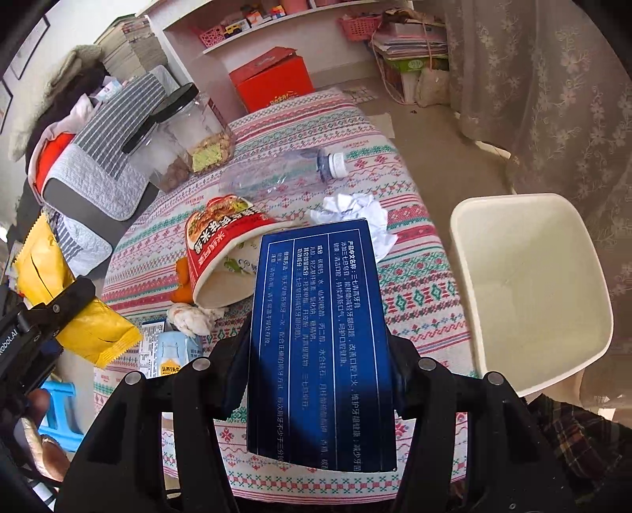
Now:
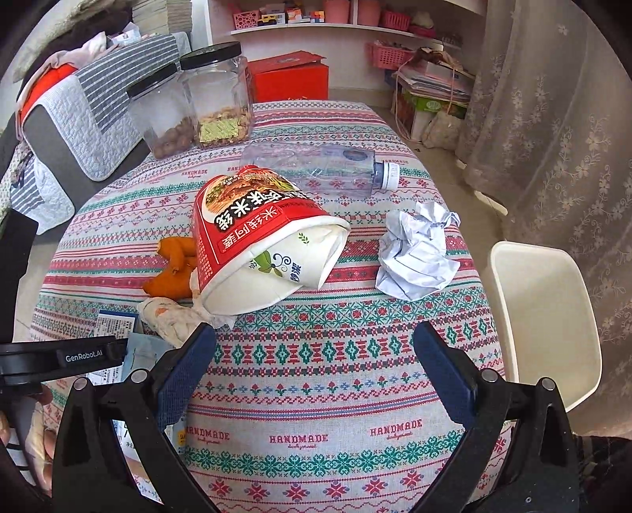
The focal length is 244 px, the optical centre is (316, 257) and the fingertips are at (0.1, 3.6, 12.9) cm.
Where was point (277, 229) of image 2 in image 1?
[223, 248]
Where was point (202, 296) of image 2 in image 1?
[195, 299]
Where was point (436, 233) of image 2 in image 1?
[373, 211]
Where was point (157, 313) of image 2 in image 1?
[174, 314]
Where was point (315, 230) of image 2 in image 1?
[258, 238]
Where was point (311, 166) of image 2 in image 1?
[278, 172]
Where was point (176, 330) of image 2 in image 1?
[186, 324]
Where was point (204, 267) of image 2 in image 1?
[192, 280]
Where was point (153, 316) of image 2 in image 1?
[173, 317]
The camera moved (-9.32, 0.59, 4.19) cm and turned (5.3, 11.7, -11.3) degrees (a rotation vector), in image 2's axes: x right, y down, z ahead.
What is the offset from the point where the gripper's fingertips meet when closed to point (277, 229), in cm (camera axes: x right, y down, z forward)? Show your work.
Match in image 1: (223, 248)
Lens distortion: small
With the camera's turn undone = (223, 248) rotated by (-5.3, -11.7, 11.3) degrees = (163, 246)
Shift in x = 163 - 277 = -114 px
Pixels from centre = 163 - 316 = -153 px
Depth = (focal length · move right - pixels from centre · move ahead) / shift = (244 · (-9.32) - (-153) · 4.19) / (-114) = (-2274.08 - (-641.07)) / (-114) = -1633.01 / (-114) = 14.3 cm
Right of the camera = (x - centre x) · depth / focal length = (277 - 316) · 14.3 / 244 = -2.3 cm
Down from the camera = (y - centre y) · depth / focal length = (229 - 257) · 14.3 / 244 = -1.6 cm
From the fingertips = (right, down, depth) - fingertips = (-2.3, -1.6, 14.3) - (0.1, 3.6, 12.9) = (-2.4, -5.2, 1.4) cm
Between the fingers? no
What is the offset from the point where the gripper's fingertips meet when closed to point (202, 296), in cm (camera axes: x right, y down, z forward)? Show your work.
Match in image 1: (195, 299)
Lens distortion: too large to triangulate
Estimated depth ≈ 13.4 cm
Right of the camera ≈ -6.8 cm
Down from the camera ≈ 2.3 cm
From the fingertips = (right, down, depth) - fingertips = (-6.8, 2.3, 13.4) - (0.1, 3.6, 12.9) = (-6.9, -1.3, 0.5) cm
Between the fingers? no
